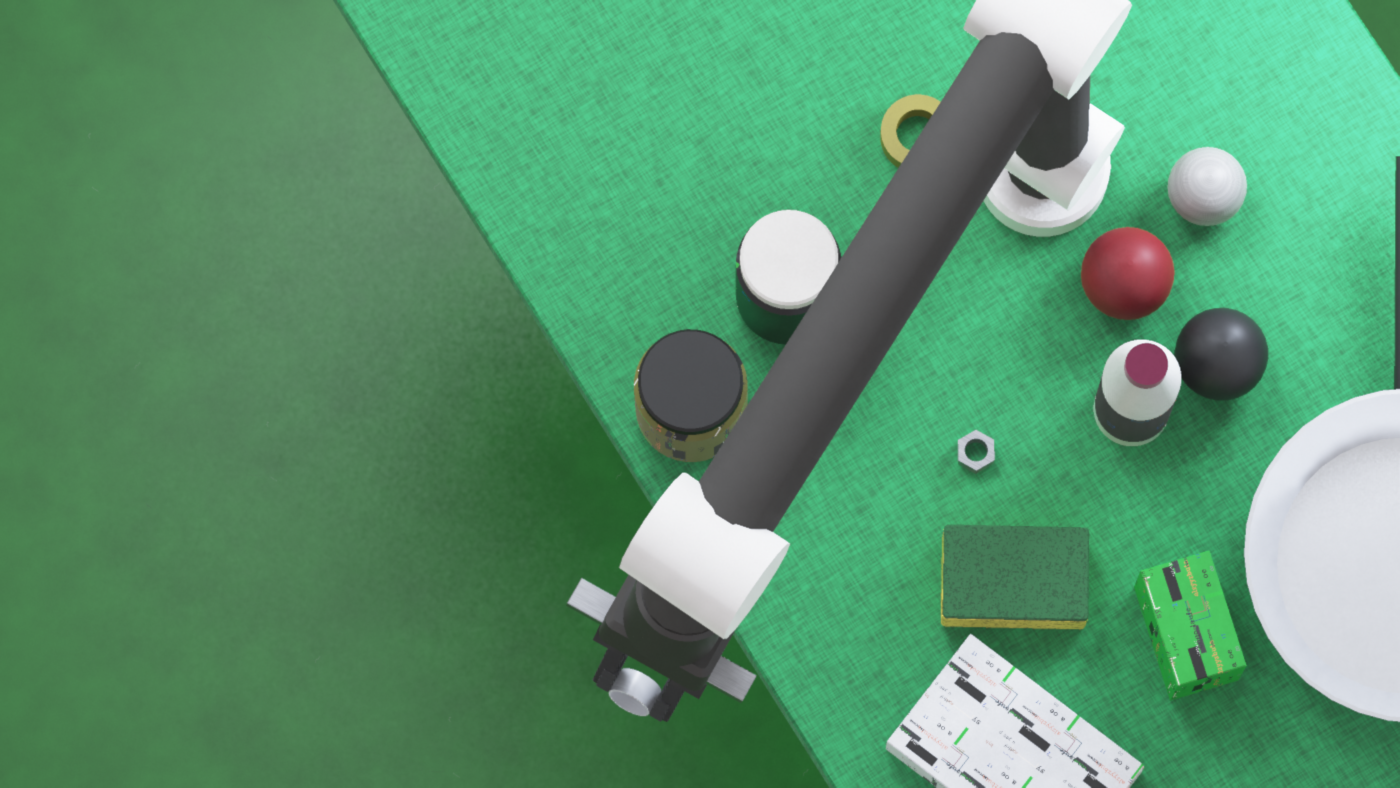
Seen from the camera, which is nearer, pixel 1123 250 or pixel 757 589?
pixel 757 589

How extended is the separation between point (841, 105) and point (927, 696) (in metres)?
0.445

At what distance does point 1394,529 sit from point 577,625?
1.063m

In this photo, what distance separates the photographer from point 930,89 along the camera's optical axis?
159.69 inches

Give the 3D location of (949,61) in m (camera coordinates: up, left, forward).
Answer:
(0.242, -0.182, 4.060)

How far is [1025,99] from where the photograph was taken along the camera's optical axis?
3.469m

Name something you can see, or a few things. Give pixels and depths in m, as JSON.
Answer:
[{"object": "ball", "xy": [1207, 186], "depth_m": 3.982}]

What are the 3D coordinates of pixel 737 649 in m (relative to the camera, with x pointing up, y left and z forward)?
(-0.222, -0.033, 4.846)

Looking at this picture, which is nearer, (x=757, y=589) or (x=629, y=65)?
(x=757, y=589)

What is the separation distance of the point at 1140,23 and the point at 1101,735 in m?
0.532

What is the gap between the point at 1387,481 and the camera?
398.9 cm

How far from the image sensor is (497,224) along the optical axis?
403.7cm

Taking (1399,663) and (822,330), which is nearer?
(822,330)

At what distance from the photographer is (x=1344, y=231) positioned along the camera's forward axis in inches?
158.74

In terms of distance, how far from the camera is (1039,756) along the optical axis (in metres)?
3.917

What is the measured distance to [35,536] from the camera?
4871 mm

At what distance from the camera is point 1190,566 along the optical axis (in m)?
3.913

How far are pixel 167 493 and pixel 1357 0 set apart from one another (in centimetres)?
114.2
